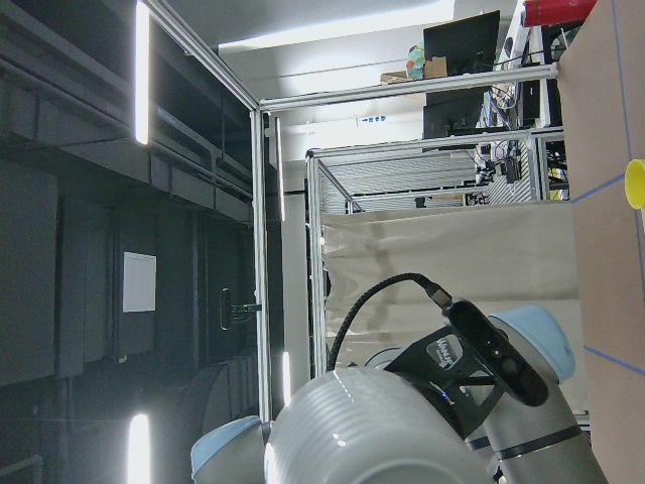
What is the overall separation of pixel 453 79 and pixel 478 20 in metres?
0.809

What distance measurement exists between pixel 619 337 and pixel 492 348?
88.3 centimetres

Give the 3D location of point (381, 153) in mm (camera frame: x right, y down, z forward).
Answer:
(292, -438, 2353)

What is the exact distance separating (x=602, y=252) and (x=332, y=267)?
111.4 centimetres

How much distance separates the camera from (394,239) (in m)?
1.953

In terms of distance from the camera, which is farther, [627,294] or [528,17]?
[528,17]

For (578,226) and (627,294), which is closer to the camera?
(627,294)

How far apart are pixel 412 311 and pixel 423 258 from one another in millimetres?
221

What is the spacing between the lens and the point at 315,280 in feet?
6.613

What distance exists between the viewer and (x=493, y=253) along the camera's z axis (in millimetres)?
1850

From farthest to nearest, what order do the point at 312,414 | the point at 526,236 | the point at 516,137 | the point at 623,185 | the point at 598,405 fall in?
the point at 516,137 > the point at 526,236 > the point at 598,405 > the point at 623,185 > the point at 312,414

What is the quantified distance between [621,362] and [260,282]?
0.969 metres

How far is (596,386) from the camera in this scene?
1.187 m

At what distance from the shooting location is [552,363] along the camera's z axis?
15.47 inches

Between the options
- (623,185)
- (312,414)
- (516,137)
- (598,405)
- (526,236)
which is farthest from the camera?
(516,137)

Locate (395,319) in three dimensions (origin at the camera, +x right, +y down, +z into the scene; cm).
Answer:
(29.8, 32.7, 193.4)

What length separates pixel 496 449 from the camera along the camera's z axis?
0.401 meters

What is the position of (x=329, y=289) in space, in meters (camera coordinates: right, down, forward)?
(0.023, 0.216, 2.031)

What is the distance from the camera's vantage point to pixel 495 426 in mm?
396

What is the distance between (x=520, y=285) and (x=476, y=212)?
33.4 cm

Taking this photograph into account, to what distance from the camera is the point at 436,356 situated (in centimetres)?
33.8

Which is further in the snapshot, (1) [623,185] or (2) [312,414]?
(1) [623,185]

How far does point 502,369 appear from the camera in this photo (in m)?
0.331
